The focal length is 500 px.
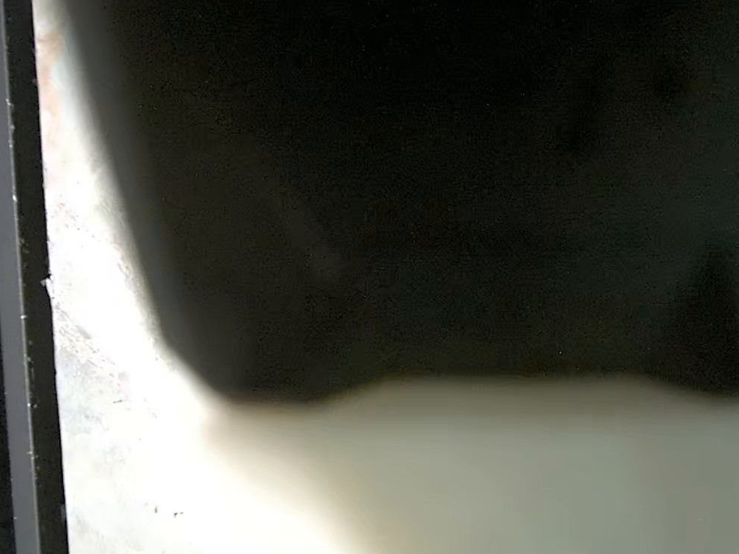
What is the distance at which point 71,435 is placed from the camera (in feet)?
0.598

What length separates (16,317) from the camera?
183 mm

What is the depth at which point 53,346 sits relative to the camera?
18.4cm

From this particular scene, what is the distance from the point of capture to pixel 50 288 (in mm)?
183

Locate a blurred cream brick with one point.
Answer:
[497,523]

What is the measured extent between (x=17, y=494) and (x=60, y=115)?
12.2cm

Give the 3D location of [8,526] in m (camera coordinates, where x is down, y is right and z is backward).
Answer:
(0.082, -0.125, -0.184)

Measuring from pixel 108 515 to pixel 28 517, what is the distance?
2.7 centimetres

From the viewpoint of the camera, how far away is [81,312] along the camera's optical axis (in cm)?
18.2

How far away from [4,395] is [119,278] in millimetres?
55

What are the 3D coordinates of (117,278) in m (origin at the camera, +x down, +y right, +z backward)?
(0.001, -0.085, -0.181)

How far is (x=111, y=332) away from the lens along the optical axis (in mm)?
181

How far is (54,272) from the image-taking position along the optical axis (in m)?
0.183

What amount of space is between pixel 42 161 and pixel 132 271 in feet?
0.152

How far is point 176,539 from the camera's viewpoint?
0.588 ft
